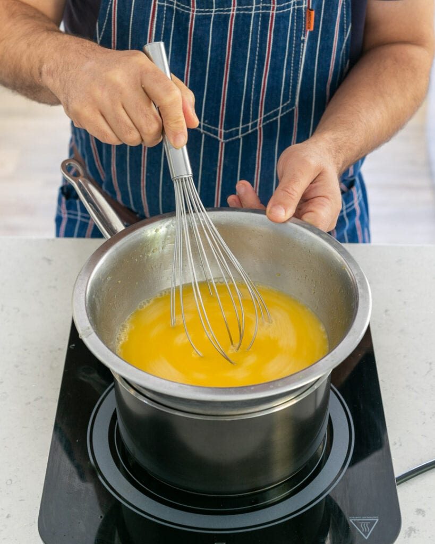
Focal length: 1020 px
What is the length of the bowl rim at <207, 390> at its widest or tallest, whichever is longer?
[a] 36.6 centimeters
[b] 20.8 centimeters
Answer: b
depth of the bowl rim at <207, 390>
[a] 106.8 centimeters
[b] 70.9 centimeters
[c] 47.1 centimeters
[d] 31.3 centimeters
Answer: b
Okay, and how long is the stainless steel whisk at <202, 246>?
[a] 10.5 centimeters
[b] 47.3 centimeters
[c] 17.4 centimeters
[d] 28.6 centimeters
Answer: d
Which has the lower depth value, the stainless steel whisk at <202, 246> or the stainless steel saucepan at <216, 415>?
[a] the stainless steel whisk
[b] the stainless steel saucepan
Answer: b
